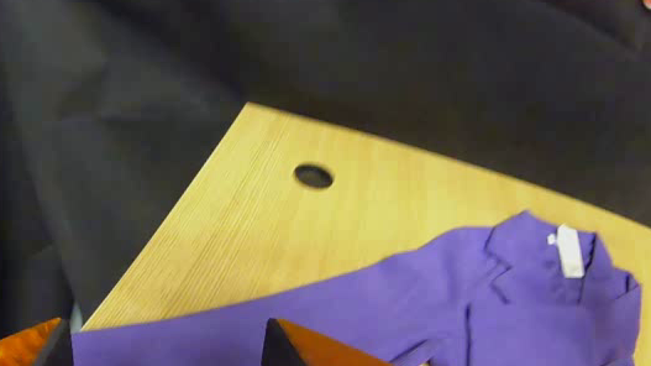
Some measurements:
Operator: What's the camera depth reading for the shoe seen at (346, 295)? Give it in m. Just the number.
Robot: Not in this picture.
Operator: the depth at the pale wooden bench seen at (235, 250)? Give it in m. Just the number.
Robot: 0.415
